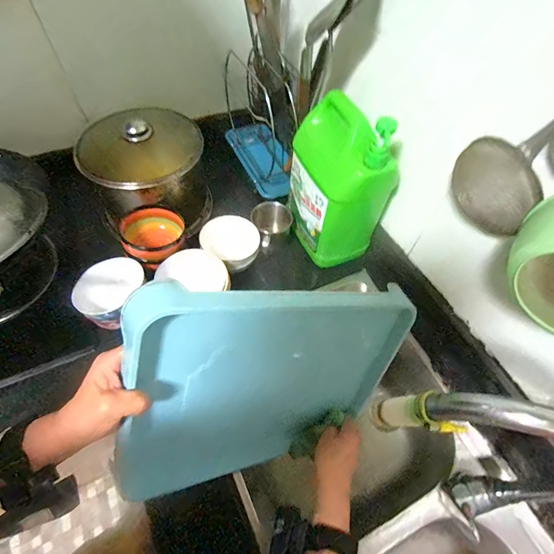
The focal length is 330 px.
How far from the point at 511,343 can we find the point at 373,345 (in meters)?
0.216

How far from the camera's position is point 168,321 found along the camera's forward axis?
1.098 feet

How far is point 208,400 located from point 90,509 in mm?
1007

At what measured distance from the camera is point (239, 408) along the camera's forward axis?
45.7cm

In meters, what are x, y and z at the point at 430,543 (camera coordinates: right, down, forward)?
(0.277, 0.483, 0.606)

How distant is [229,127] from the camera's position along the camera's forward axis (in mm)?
886

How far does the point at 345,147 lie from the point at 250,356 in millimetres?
361

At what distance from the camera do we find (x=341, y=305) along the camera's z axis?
40.7 centimetres

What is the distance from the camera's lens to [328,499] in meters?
0.428

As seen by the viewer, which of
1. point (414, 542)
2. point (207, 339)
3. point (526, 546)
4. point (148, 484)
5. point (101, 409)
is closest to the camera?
point (101, 409)

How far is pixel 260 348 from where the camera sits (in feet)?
1.378

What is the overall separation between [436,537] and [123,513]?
93.9cm

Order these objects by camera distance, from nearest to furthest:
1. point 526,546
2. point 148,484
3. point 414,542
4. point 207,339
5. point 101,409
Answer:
point 101,409
point 207,339
point 148,484
point 526,546
point 414,542

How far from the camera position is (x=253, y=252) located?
63.2 centimetres

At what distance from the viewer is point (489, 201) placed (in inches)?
16.26

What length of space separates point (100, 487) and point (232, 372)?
102.3 centimetres

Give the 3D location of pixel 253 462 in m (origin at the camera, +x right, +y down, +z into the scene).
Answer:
(-0.035, 0.279, 0.505)

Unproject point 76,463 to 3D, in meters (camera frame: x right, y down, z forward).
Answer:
(-0.600, 0.560, 1.004)

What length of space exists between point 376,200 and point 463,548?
0.614m

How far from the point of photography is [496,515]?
21.68 inches

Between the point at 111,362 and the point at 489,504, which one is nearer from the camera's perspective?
the point at 111,362

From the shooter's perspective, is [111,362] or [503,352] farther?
[503,352]

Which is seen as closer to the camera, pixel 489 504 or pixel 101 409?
pixel 101 409
